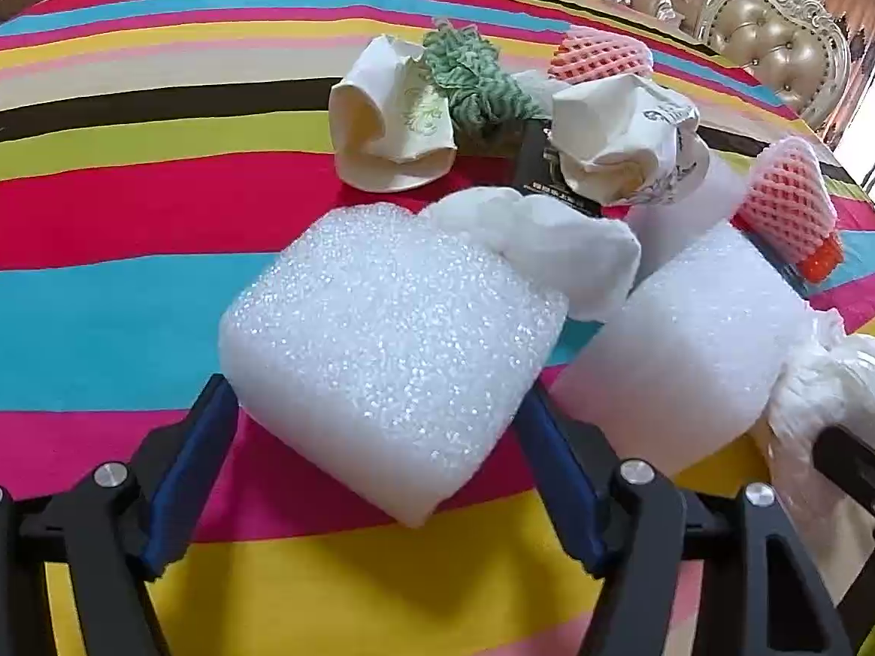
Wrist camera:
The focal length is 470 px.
(1) Tell me if the foam block would slide into a 3.1 cm opening without touching the sides.
Solution: no
(2) hey which is further back, the striped tablecloth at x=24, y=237 or the foam block
Solution: the striped tablecloth
